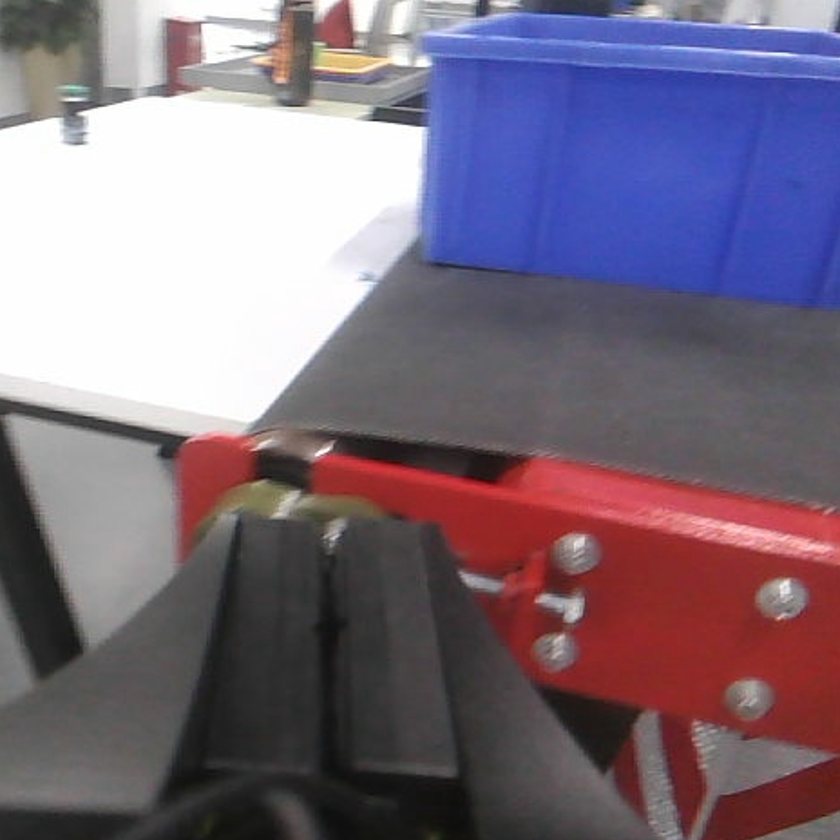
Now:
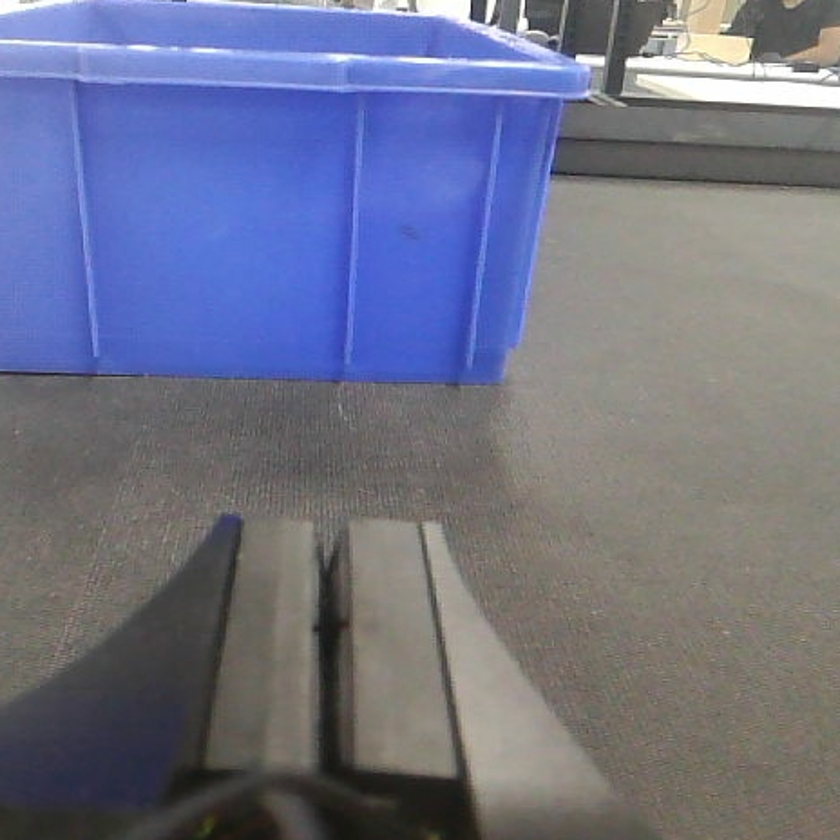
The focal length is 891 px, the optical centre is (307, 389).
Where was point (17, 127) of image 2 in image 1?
[524, 96]
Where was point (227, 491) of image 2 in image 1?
[642, 341]
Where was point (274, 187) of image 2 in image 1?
[694, 145]
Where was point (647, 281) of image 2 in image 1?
out of view
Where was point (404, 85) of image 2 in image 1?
[810, 77]
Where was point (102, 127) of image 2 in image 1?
[581, 98]
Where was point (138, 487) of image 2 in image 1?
[580, 332]
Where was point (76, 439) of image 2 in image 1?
[531, 304]
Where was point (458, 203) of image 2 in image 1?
[838, 166]
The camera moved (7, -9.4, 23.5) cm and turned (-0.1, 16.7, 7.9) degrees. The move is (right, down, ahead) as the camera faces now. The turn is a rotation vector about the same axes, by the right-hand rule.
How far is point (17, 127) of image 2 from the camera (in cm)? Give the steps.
Match in image 1: (524, 96)
Lens distortion: small
Without the rotation = (524, 96) rotated by (0.1, -16.7, -7.9) degrees = (220, 92)
Disparity in x = 220 − 17 = 203 px
Pixels from centre = 220 − 307 = -87 px
Depth = (focal length × move right − pixels from centre × move ahead) / disparity = (891 × 7 − (-87) × 23.5) / 203 = (6237 − (-2044.5)) / 203 = 8281.5 / 203 = 40.8 cm
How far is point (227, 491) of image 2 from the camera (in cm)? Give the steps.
Match in image 1: (642, 341)
Lens distortion: small
Without the rotation = (642, 341) rotated by (0.1, -16.7, -7.9) degrees = (360, 317)
Disparity in y = 317 − 491 = -174 px
Pixels from centre = 317 − 389 = -72 px
Depth = (focal length × move down − pixels from centre × move ahead) / disparity = (891 × (-9.4) − (-72) × 23.5) / (-174) = (-8375.4 − (-1692)) / (-174) = -6683.4 / (-174) = 38.4 cm
